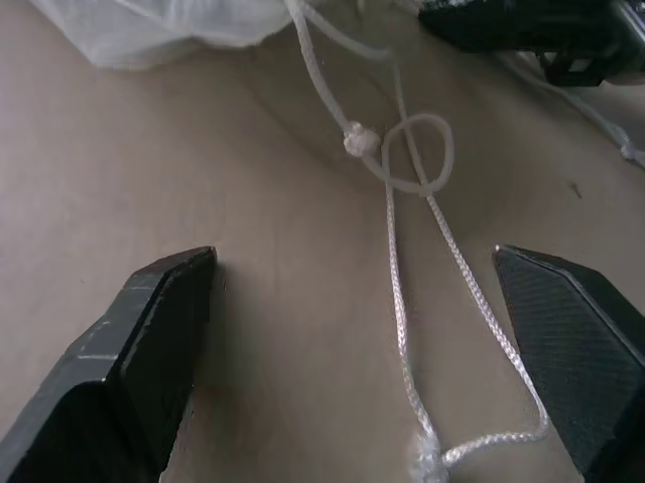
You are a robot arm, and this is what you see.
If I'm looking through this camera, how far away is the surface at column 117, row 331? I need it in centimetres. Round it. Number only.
6

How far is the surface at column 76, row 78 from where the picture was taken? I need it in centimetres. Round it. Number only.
11

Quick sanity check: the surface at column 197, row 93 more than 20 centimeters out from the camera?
nope

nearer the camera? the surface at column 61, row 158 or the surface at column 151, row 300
surface at column 151, row 300

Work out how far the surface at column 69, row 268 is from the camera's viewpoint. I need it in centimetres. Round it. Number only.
9

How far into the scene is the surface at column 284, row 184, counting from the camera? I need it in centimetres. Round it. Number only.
12

